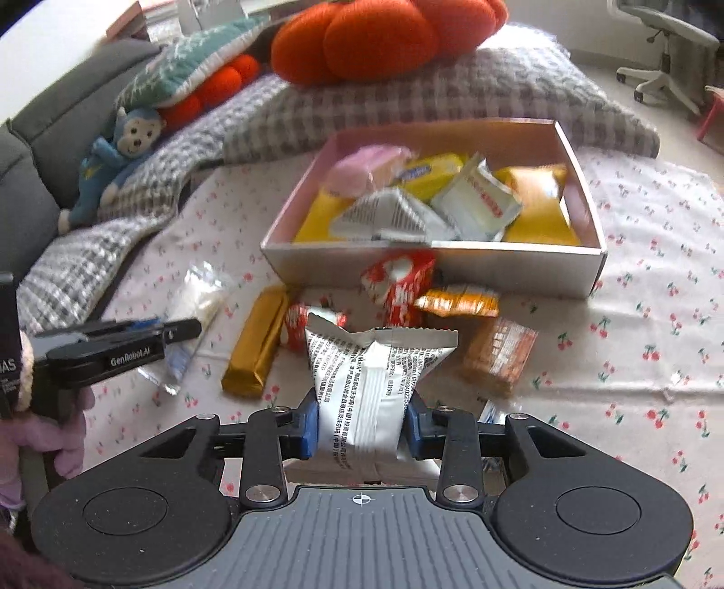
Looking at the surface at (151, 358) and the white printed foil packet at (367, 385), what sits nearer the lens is the white printed foil packet at (367, 385).
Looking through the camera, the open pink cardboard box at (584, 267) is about 18.1 cm away.
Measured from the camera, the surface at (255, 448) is 7.3 cm away.
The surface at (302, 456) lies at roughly 8.9 cm from the camera.
